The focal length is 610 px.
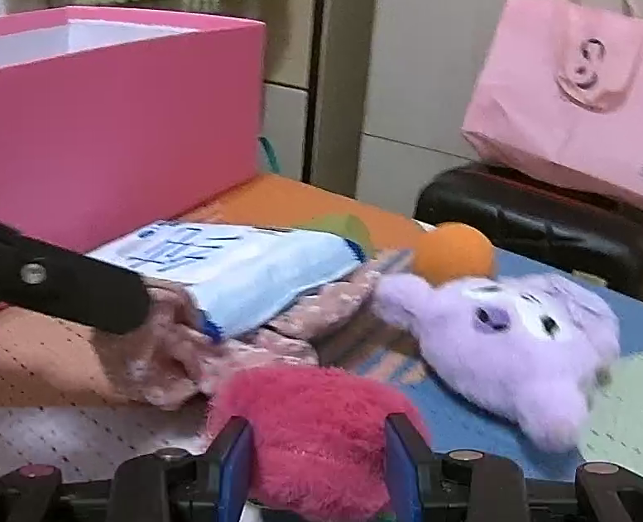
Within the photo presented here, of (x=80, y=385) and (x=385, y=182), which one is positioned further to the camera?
(x=385, y=182)

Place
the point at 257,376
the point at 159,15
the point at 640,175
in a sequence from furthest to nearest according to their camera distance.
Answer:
1. the point at 640,175
2. the point at 159,15
3. the point at 257,376

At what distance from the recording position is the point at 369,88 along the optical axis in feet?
3.596

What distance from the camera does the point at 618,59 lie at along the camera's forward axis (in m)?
0.768

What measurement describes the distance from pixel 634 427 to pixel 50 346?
0.804 feet

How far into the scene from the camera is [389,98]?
1073mm

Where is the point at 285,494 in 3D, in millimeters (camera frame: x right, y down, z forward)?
(-7, 48, 120)

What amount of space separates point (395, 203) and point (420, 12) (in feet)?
1.171

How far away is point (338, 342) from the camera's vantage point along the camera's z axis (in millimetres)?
260

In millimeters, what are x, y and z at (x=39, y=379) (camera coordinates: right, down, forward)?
(-110, 45, 220)

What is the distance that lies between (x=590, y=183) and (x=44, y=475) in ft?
2.751

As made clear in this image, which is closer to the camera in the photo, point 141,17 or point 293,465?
point 293,465

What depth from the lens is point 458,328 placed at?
0.728ft

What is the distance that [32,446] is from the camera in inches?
7.38

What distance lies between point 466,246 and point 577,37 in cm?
67.8

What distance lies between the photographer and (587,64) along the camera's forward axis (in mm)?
789

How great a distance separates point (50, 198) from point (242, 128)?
0.159 metres

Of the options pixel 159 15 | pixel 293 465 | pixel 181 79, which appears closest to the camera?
pixel 293 465

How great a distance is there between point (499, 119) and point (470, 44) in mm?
195

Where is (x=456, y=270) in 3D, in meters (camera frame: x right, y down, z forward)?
(0.062, 0.004, 0.282)

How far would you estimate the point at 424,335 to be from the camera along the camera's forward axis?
0.753 ft

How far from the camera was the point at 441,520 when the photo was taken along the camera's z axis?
9.5 centimetres

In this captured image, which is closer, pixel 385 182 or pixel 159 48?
pixel 159 48
